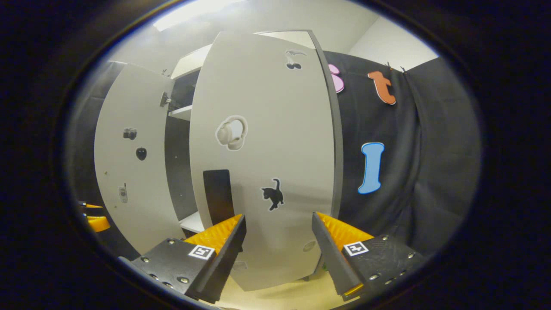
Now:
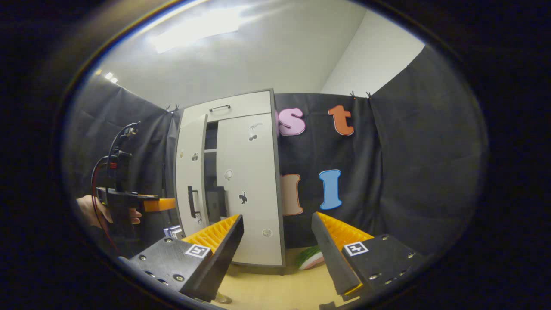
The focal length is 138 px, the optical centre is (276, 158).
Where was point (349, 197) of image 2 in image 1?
[389, 179]
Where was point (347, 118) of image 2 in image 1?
[387, 86]
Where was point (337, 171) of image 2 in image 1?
[381, 145]
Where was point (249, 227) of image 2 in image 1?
[278, 231]
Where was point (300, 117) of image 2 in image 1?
[336, 75]
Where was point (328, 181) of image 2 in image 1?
[370, 156]
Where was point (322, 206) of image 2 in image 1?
[360, 188]
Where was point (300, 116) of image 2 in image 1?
[337, 73]
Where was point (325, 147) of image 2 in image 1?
[368, 113]
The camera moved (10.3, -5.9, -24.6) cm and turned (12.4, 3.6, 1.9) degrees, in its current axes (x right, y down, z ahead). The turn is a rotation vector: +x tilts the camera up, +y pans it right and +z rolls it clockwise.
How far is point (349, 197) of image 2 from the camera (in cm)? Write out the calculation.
In image 1: (389, 179)
Lens distortion: too large to triangulate
Depth: about 82.4 cm
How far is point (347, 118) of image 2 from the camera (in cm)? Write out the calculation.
In image 1: (387, 86)
Lens distortion: too large to triangulate
Depth: about 92.9 cm
